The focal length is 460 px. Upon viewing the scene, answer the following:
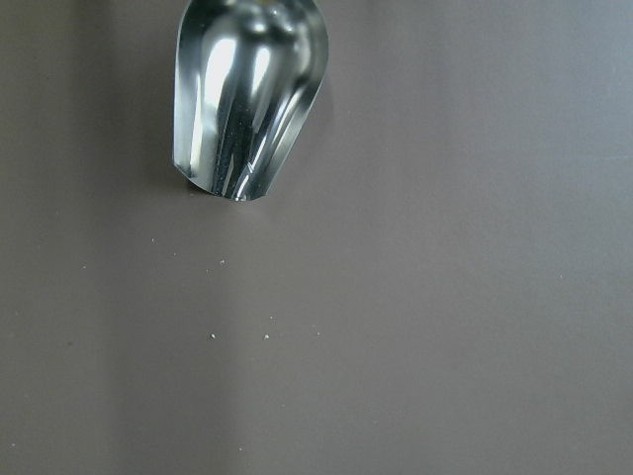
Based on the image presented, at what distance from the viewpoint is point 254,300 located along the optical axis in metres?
0.34

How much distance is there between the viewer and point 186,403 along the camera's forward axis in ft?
1.12

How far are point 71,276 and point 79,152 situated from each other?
0.296ft

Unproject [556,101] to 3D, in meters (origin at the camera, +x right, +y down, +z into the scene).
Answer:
(0.172, -0.097, 0.330)

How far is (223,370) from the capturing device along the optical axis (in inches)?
13.35

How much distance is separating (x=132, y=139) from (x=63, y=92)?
59 mm

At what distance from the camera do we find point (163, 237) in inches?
13.14

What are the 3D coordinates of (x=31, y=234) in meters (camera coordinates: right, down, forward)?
(-0.209, -0.001, 0.333)

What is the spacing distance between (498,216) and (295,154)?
0.15 meters

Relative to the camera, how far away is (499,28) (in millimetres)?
328

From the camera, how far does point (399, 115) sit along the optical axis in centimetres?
33.0

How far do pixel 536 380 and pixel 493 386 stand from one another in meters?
0.03

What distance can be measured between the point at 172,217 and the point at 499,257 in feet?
0.79

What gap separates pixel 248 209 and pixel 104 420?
0.19 meters

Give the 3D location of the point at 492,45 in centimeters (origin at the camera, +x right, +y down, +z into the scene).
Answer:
(12.5, -13.7, 32.8)

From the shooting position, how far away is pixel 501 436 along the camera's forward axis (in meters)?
0.34

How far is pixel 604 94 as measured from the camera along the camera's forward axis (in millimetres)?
330

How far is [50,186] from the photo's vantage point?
33.1 centimetres
